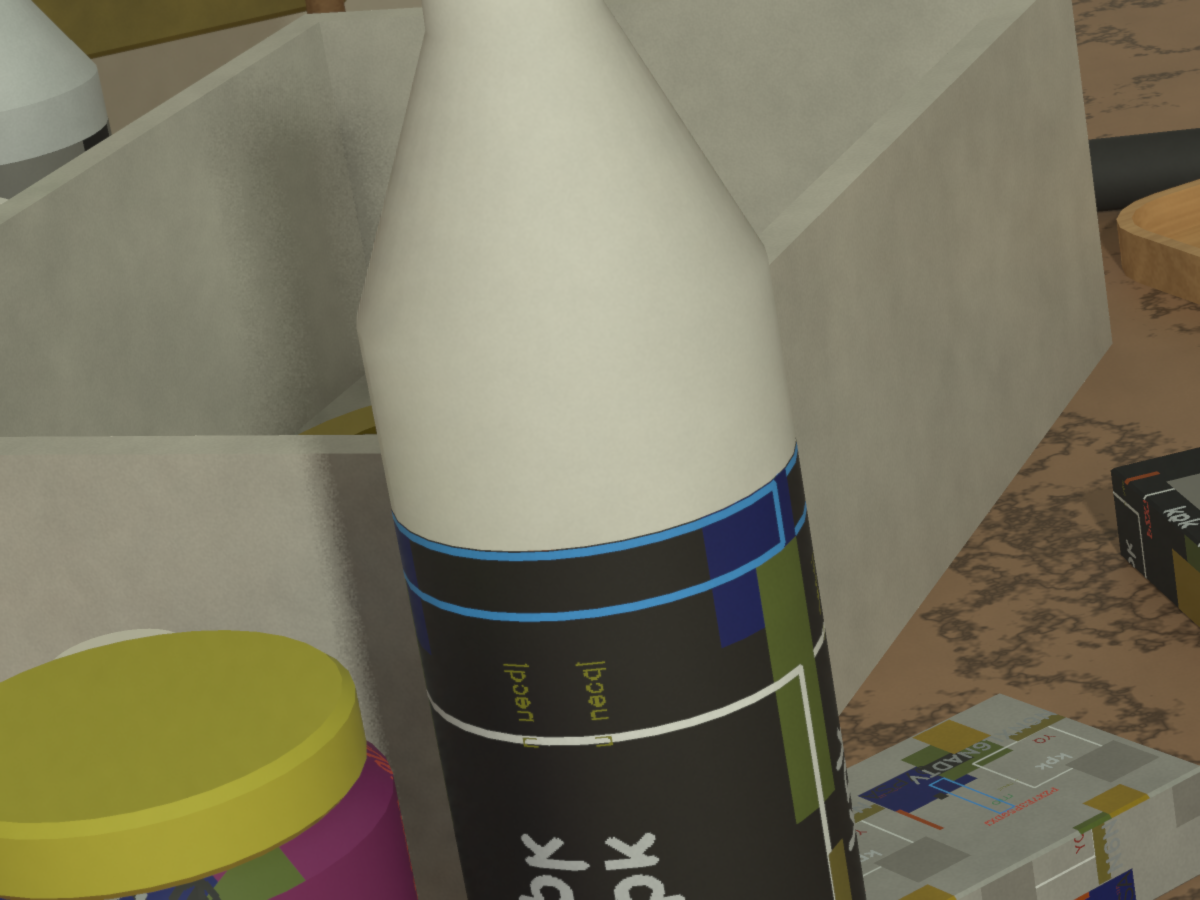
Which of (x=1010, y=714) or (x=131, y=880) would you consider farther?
(x=1010, y=714)

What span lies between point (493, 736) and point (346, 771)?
4.7cm

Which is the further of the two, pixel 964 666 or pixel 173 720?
pixel 964 666

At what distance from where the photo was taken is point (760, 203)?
115.3cm

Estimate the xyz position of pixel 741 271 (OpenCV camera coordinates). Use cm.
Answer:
(2.5, -3.2, 64.9)

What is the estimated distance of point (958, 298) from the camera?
1.00 metres

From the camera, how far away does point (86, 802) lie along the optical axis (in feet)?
2.00

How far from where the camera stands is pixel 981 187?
102.1 cm

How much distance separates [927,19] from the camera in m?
1.11

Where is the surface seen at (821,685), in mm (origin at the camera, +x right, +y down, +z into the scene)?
(41, 44, 681)

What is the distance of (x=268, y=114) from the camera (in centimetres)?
115.9

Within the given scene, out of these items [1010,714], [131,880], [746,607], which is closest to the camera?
[131,880]

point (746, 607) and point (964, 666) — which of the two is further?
point (964, 666)

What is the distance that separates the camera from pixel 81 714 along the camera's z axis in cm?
64.3

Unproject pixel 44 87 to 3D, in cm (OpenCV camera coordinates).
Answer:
(-17.6, -11.5, 116.0)

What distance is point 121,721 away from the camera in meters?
0.64

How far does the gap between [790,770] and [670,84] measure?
50.7 cm

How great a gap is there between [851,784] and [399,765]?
102 mm

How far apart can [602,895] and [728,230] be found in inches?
4.88

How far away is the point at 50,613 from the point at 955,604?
0.829 feet

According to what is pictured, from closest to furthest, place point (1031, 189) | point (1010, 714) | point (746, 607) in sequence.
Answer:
point (746, 607), point (1010, 714), point (1031, 189)

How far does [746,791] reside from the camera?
667 mm

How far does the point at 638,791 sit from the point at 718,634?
0.106ft
